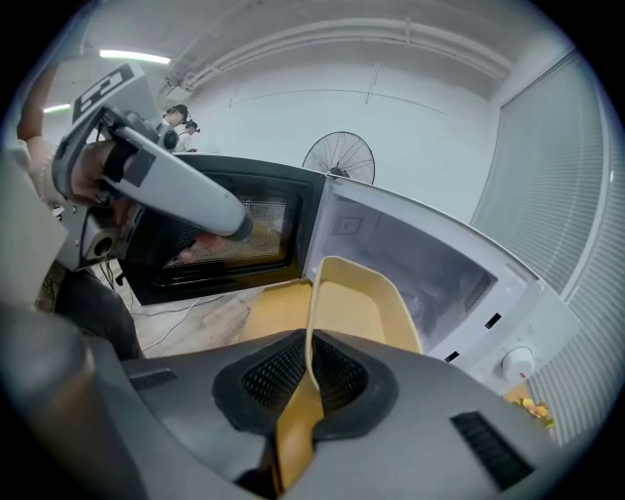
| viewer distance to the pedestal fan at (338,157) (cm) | 135.7 |
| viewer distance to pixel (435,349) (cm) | 15.8 |
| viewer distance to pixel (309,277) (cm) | 35.2 |
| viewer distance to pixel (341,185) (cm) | 24.0 |
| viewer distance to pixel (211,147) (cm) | 229.6 |
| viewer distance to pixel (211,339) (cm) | 72.7 |
